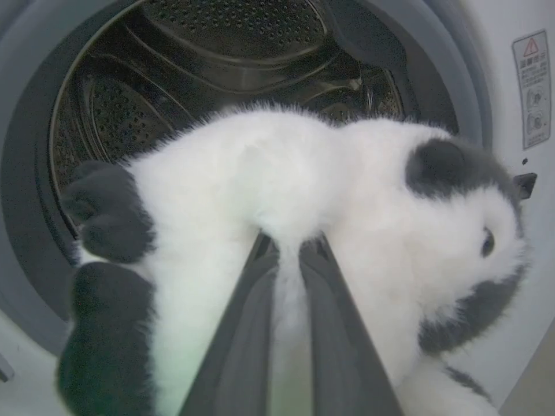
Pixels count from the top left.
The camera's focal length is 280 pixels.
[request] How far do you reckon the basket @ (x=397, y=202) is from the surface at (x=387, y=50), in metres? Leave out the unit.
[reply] no basket in view
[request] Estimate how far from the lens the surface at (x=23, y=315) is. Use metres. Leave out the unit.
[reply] 0.183
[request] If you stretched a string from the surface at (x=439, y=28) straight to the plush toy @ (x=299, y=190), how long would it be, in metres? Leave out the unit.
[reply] 0.134
